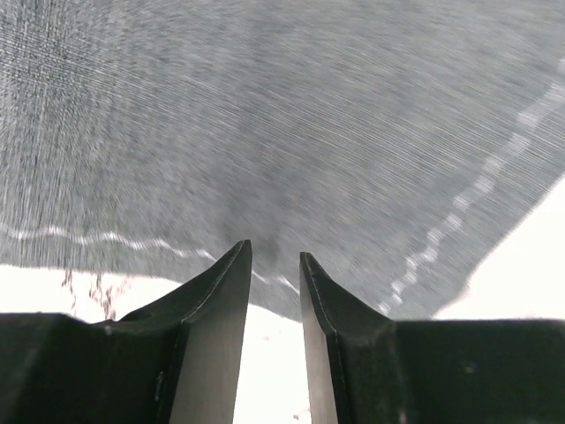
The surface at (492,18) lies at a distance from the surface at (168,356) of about 157 mm.
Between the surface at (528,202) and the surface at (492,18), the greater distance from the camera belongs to the surface at (528,202).
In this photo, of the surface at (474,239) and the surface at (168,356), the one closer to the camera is the surface at (168,356).
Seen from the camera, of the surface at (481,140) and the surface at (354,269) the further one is the surface at (354,269).
